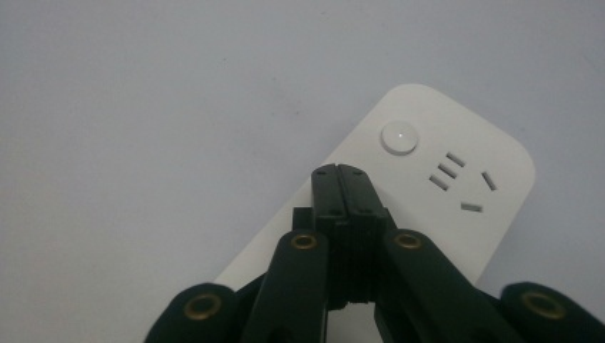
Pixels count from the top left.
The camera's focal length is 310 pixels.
1. Give me the width of the round button, please. Use cm. Digits only.
1.5
2. How far does the camera sit from the round button (cm)? Digits only.
12.1
3. The round button at [400, 136] and the strip at [455, 186]: distance (cm)? Digits only.
2.7
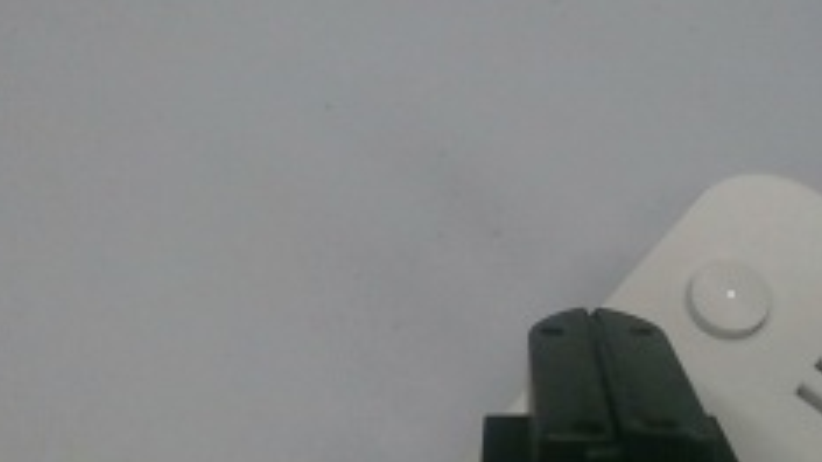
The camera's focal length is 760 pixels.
4. How far does the camera sit from the round button (cm)? Digits only.
13.1
